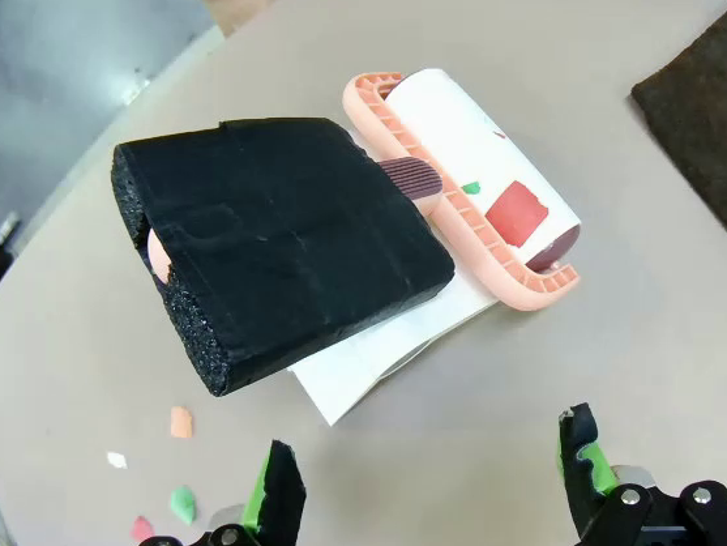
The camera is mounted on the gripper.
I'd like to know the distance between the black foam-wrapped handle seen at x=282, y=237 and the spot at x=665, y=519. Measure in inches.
4.5 in
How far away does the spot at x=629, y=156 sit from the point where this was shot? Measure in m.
0.233 m
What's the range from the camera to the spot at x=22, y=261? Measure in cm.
31.5 cm
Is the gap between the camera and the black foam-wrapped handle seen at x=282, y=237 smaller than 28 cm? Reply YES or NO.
YES
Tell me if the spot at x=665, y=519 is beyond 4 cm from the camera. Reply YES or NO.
YES
